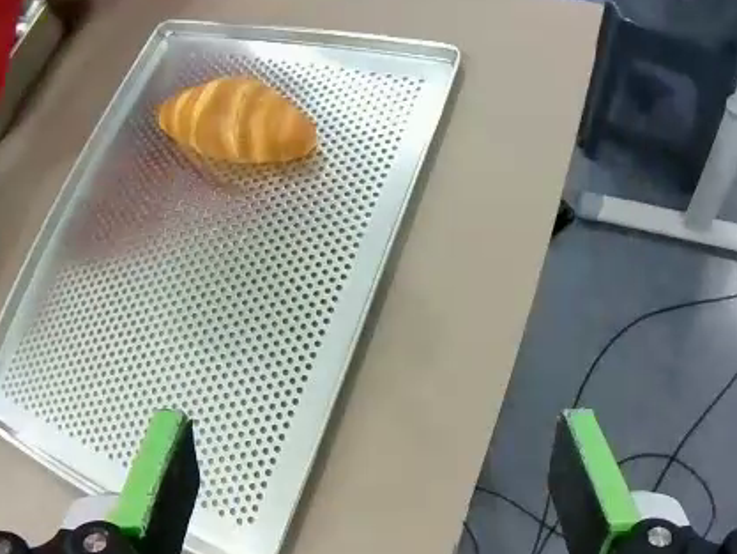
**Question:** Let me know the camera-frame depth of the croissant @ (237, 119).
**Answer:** That's 0.456 m.

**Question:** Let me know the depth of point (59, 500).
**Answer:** That's 0.423 m.

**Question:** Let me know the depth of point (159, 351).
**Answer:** That's 0.447 m.

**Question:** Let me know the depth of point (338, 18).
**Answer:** That's 0.531 m.

